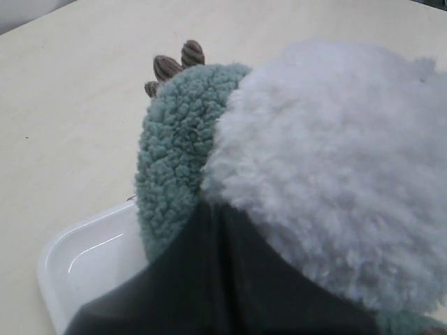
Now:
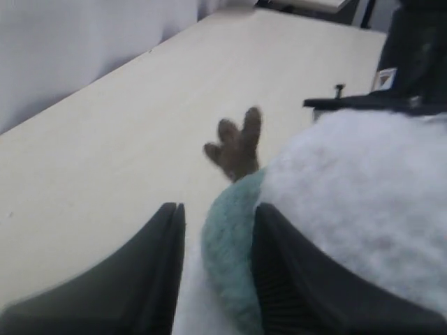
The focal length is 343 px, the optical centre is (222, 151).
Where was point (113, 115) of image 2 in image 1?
[75, 47]
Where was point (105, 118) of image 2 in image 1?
[66, 49]
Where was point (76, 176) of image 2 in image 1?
[31, 110]
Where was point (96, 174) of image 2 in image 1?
[53, 109]
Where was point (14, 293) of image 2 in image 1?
out of view
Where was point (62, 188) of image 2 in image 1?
[14, 122]
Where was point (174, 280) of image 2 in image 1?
on the gripper
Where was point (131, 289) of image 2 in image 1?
on the gripper
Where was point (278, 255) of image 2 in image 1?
on the gripper
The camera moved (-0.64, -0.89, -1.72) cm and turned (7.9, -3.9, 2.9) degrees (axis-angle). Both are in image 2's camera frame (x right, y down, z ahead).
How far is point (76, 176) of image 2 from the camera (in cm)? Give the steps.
Same point in image 1: (31, 110)
Lens distortion: small
With the camera's turn undone = (31, 110) rotated by (-7.9, 3.9, -2.9) degrees = (61, 167)
Disparity in x = 61 − 76 = -15 px
Pixels from centre = 61 − 222 = -161 px
Depth = (focal length × move right − pixels from centre × move ahead) / disparity = (343 × (-0.64) − (-161) × (-1.72)) / (-15) = (-219.52 − 276.92) / (-15) = -496.44 / (-15) = 33.1 cm
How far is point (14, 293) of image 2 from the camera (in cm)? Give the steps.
Same point in image 1: out of view, so can't triangulate
Depth ≈ 24.1 cm
